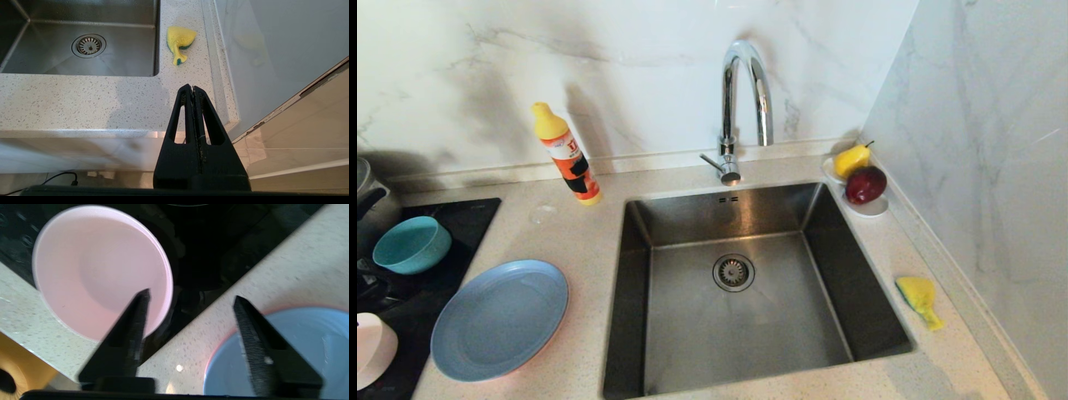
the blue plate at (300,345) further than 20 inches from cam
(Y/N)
N
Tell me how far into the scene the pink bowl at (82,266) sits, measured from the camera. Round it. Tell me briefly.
I'd estimate 7 inches.
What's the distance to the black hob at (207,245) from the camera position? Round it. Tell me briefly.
Estimated at 7 inches.
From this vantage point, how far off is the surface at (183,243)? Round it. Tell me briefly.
It's 7 inches away.
